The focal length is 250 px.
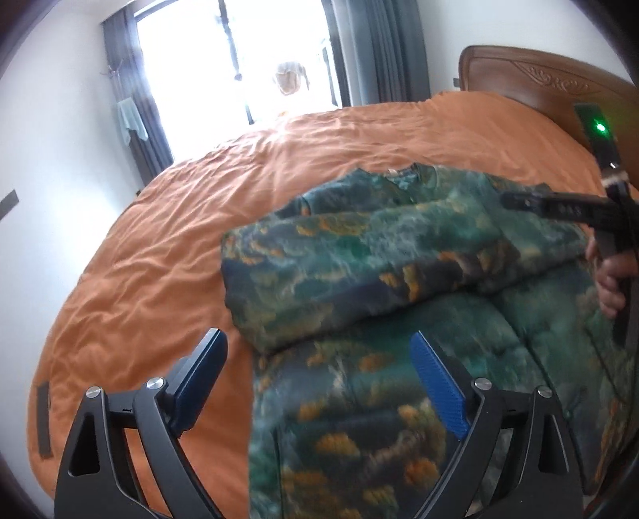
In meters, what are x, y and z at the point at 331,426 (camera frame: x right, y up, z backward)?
(0.009, -0.105, -0.137)

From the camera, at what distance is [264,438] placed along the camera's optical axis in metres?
0.137

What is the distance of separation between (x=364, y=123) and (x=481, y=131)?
1.772 feet

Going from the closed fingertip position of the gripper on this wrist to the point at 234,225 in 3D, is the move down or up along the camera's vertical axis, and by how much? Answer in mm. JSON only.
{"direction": "up", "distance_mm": 106}

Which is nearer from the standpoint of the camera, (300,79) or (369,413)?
(369,413)

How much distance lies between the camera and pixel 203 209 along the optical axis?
513mm

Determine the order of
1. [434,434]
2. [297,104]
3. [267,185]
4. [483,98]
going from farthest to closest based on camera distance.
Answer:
1. [297,104]
2. [483,98]
3. [267,185]
4. [434,434]

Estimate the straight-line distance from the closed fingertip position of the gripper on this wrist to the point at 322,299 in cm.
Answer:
8.2

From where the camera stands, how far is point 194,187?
25.80 inches

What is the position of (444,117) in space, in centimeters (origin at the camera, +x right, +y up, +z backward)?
(66.0, 77.0, -100.2)

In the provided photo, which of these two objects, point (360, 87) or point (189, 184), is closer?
point (189, 184)

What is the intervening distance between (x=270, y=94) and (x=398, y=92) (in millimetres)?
1494

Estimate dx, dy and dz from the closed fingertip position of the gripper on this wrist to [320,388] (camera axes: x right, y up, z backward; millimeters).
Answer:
(2, -52, -30)

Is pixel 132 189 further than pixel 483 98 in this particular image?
Yes

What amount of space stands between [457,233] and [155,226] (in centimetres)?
62.7

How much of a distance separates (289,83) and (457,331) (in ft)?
10.458

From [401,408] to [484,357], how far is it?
7.9 cm

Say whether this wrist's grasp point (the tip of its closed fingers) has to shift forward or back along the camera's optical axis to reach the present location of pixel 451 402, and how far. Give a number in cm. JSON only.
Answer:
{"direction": "back", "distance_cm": 6.7}

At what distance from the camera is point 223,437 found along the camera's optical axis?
0.162 metres

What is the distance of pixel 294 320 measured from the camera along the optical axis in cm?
20.9

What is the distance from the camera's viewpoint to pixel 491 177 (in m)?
0.395

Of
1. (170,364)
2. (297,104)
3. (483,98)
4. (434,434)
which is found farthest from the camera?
(297,104)

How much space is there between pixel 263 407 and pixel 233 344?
0.092 m

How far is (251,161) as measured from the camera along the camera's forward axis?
0.723m

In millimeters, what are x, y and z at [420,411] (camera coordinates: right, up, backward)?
(68, -97, -133)

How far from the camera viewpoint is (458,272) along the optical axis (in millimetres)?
206

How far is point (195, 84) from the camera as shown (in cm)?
197.5
